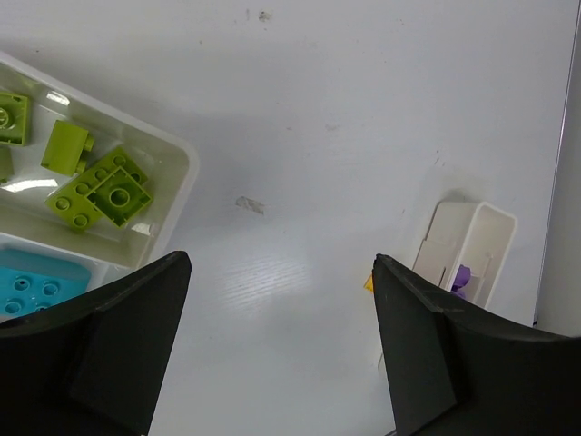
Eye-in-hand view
how much left or right till im lined up with the long lime-green studded plastic brick at (14,108)
Tell me briefly.
Something like 0.173 meters left.

Tool tip moves 0.2 meters along its heading. Still short of the long lime-green studded plastic brick at (14,108) afterwards? (Y/N)
N

